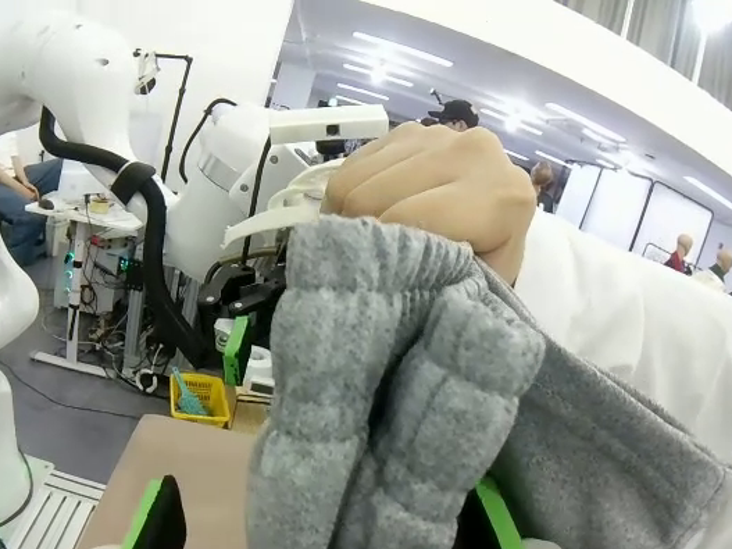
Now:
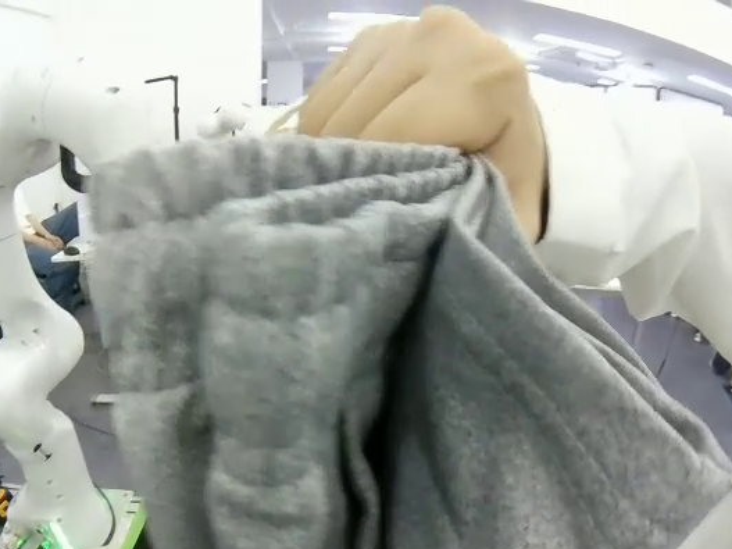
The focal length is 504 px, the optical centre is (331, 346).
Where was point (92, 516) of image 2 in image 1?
[11, 481]
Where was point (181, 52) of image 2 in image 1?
[200, 35]
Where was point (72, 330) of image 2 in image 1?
[29, 290]
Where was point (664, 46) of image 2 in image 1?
[670, 142]
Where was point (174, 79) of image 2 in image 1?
[188, 60]
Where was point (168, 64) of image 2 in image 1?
[186, 42]
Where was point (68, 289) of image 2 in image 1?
[33, 239]
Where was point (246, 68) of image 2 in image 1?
[259, 65]
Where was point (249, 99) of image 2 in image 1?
[255, 96]
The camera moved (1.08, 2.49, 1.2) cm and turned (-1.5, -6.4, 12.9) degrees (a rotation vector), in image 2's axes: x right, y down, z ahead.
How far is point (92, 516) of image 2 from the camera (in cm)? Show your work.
In image 1: (11, 481)
Lens distortion: too large to triangulate
Estimated depth ≈ 73.5 cm
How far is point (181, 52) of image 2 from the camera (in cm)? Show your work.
In image 1: (200, 35)
Lens distortion: too large to triangulate
Estimated depth ≈ 333.5 cm
